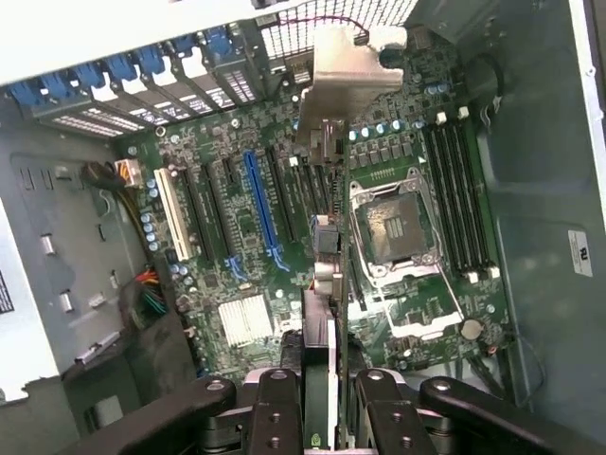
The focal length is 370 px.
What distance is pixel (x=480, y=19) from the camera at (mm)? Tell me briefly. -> Looks like 247 millimetres.
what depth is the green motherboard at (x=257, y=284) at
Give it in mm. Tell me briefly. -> Roughly 358 millimetres from the viewpoint.
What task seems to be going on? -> installing or removing a computer card
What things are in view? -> gripper, held card, motherboard, CPU socket, expansion slots, heatsink, computer case
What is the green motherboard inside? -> an open computer case
